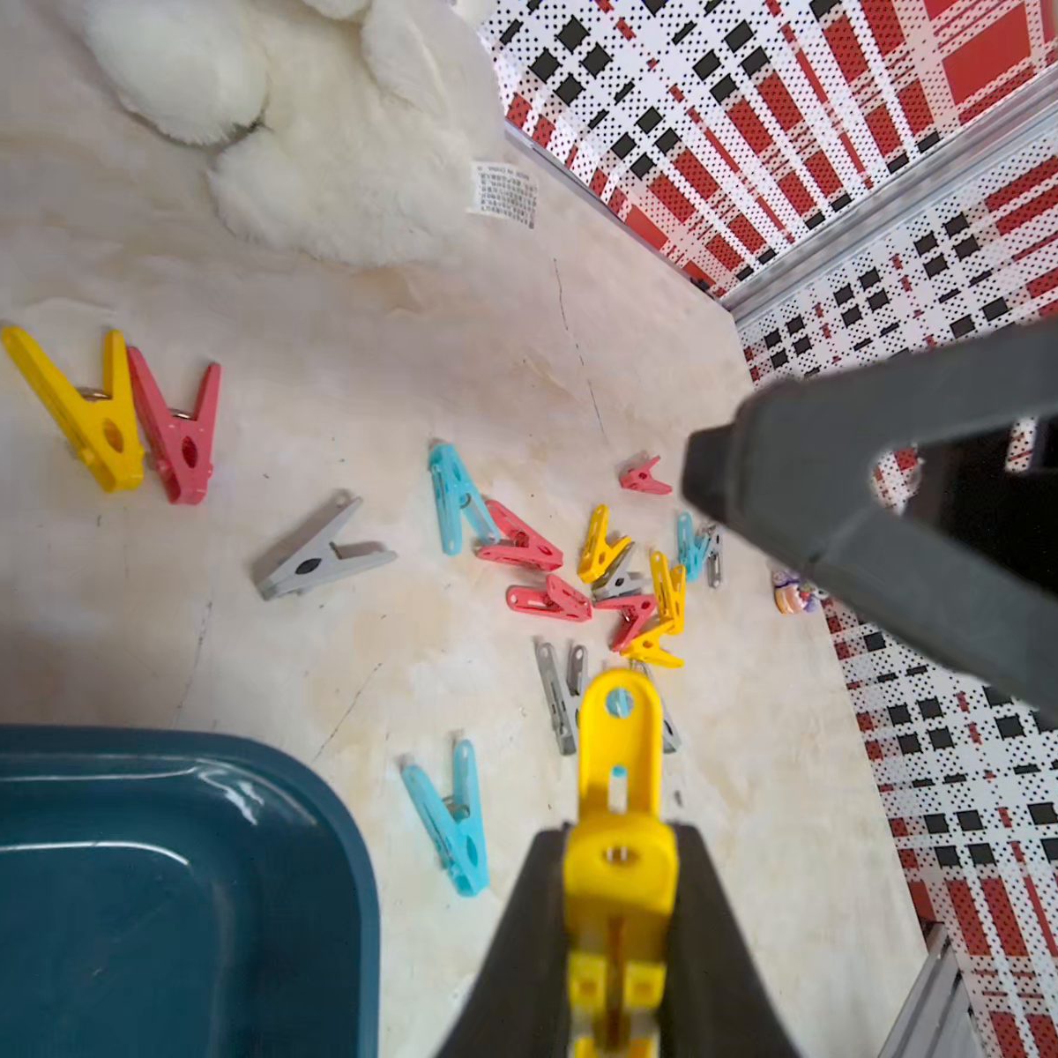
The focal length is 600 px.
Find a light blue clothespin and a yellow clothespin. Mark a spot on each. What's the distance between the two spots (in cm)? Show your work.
Light blue clothespin: pixel (453, 821), depth ~ 24.3 cm
Yellow clothespin: pixel (623, 853), depth ~ 8.2 cm
Difference across the image ~ 9.8 cm
Depth difference = 24.3 - 8.2 = 16.1 cm
Straight-line distance = sqrt(difference across the image**2 + depth difference**2) = sqrt(9.8**2 + 16.1**2) = 18.8 cm
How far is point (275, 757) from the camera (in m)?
0.15
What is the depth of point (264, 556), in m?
0.23
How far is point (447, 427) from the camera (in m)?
0.33
